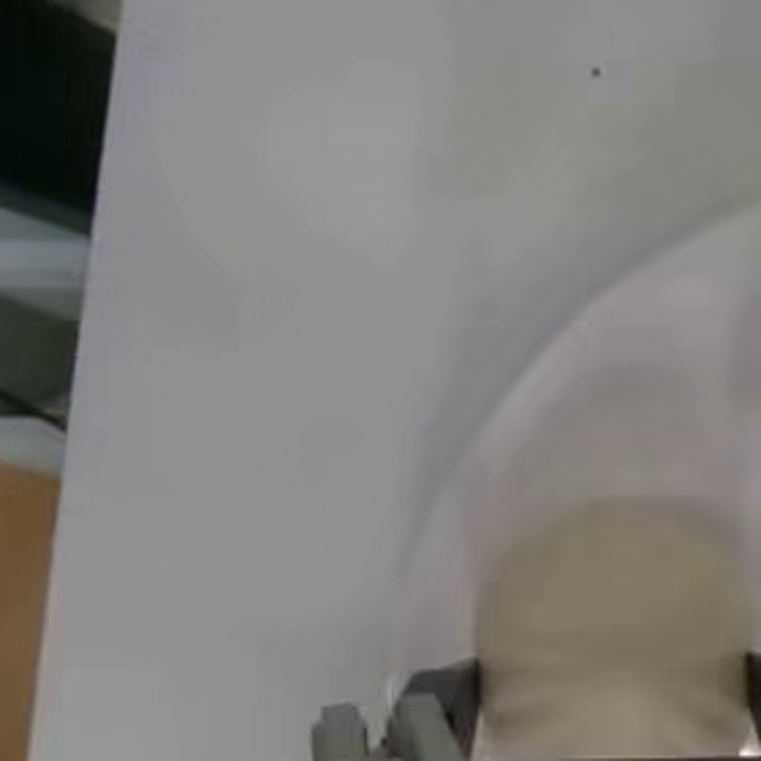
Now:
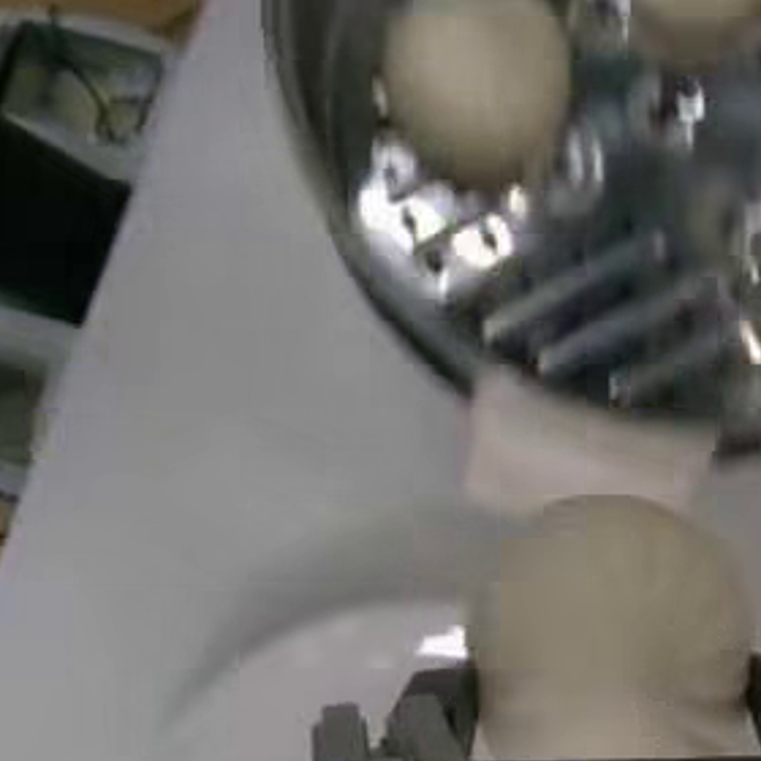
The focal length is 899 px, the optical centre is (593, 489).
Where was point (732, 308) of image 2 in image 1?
out of view
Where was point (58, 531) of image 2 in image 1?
[168, 258]
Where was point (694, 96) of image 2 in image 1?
out of view
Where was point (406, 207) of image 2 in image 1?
out of view
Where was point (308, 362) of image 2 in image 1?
out of view
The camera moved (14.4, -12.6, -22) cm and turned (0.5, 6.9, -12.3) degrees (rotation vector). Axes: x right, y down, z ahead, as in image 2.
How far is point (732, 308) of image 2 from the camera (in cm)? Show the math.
Same point in image 1: out of view, so can't triangulate
Depth ≈ 37.0 cm
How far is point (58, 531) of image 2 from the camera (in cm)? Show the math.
Same point in image 1: (168, 258)
Lens distortion: small
Corrected for the turn = (168, 258) rotated by (-0.5, -6.9, 12.3) degrees = (93, 149)
Shift in y = 149 − 531 = -382 px
Pixels from centre = 149 − 489 = -340 px
Depth = (focal length × move down − pixels from centre × move ahead) ÷ shift = (899 × (-12.6) − (-340) × (-22)) ÷ (-382) = (-11327.4 − 7480) ÷ (-382) = -18807.4 ÷ (-382) = 49.2 cm
